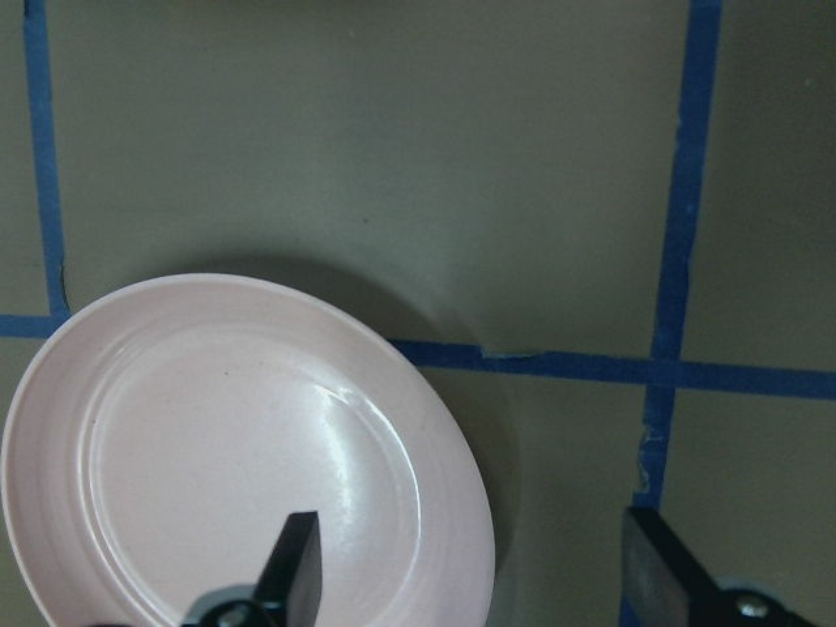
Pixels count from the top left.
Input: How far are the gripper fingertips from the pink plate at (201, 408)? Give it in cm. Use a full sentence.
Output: The gap between the jaw tips and the pink plate is about 13.7 cm.
